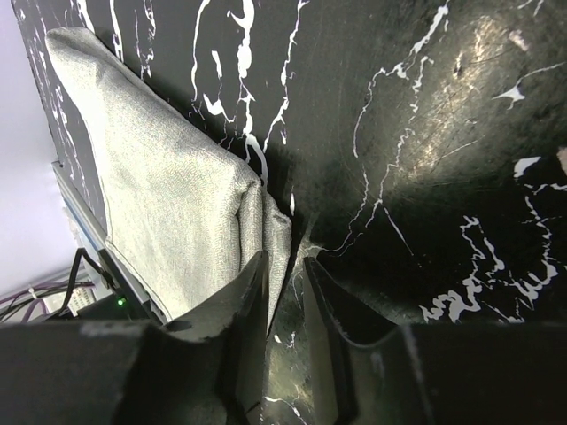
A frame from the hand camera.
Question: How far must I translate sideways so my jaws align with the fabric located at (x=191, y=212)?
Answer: left by 53 millimeters

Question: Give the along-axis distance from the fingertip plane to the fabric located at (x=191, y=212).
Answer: about 49 millimeters

